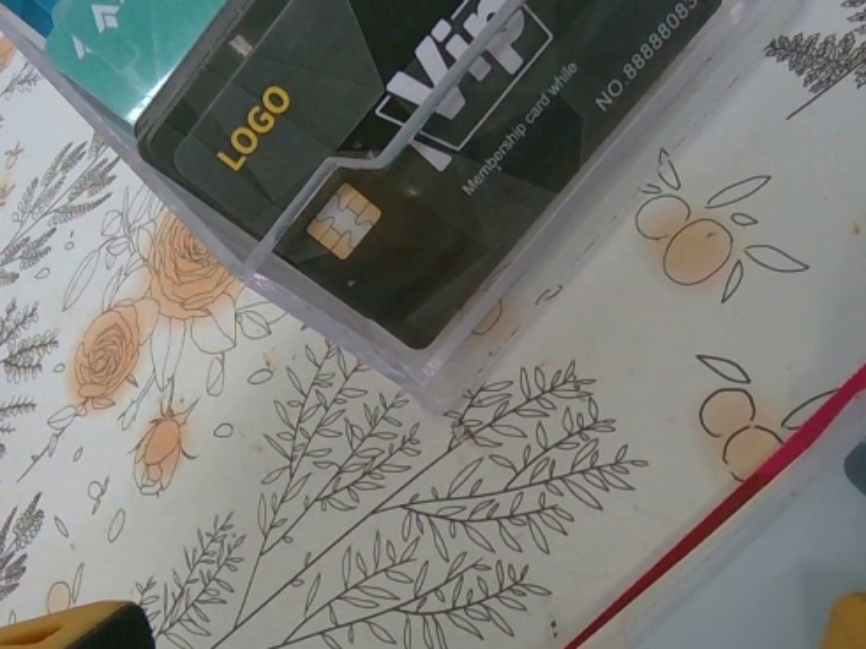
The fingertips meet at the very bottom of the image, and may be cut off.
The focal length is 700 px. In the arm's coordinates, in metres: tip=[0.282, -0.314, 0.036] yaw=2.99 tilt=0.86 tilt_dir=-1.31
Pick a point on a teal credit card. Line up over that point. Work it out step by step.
Teal credit card: at (138, 7)
Spot straight below the gripper: (557, 626)
Gap right in the picture ≈ -0.052 m
Gap up in the picture ≈ 0.105 m
Picture right, in the arm's axes = (cos(yaw), sin(yaw)) = (cos(2.99), sin(2.99)) = (-0.989, 0.151)
Picture up, in the arm's axes = (-sin(yaw), cos(yaw)) = (-0.151, -0.989)
Move = gap right * picture right + gap up * picture up = -0.052 * (-0.989, 0.151) + 0.105 * (-0.151, -0.989) = (0.036, -0.112) m
New position = tip + move = (0.282, -0.314) + (0.036, -0.112) = (0.318, -0.426) m
Distance to move = sqrt(0.036^2 + (-0.112)^2) = 0.118 m
Lined up already (within 0.02 m)? 0.118 >= 0.02, so no
